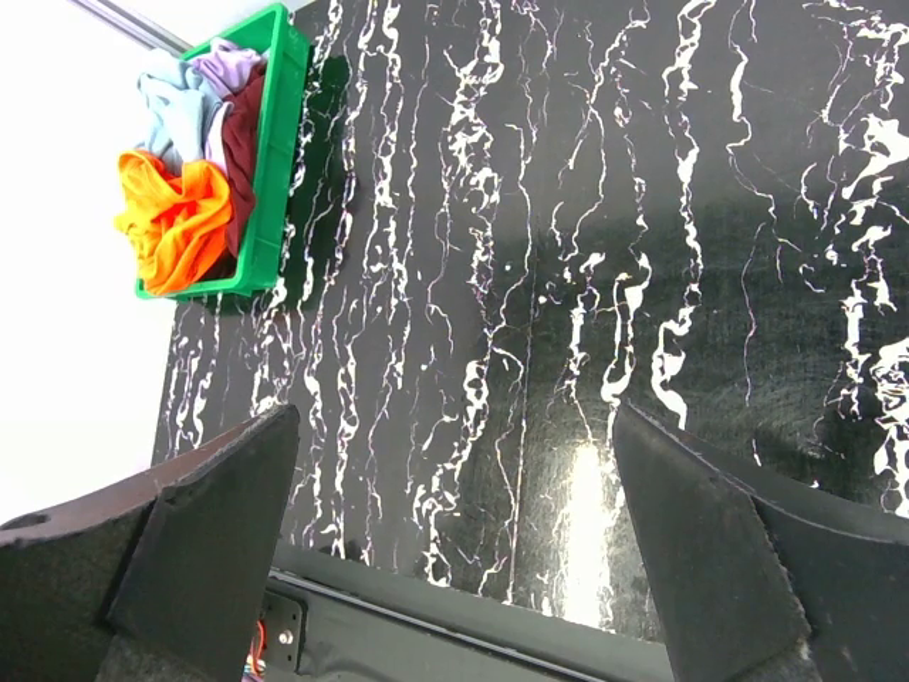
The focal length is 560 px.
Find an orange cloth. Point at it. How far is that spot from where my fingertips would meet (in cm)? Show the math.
Where the fingertips would meet: at (453, 419), depth ~ 14.9 cm
Orange cloth: at (175, 219), depth ~ 64.4 cm
Ahead = object depth - fingertip depth = 64.4 - 14.9 = 49.5 cm
Right of the fingertips ~ -33.0 cm
Down from the fingertips ~ -16.8 cm
Total distance = sqrt(ahead**2 + right**2 + down**2) = sqrt(49.5**2 + (-33.0)**2 + (-16.8)**2) = 61.8 cm
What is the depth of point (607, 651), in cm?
40.8
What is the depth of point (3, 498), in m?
0.682
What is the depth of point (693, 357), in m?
0.407
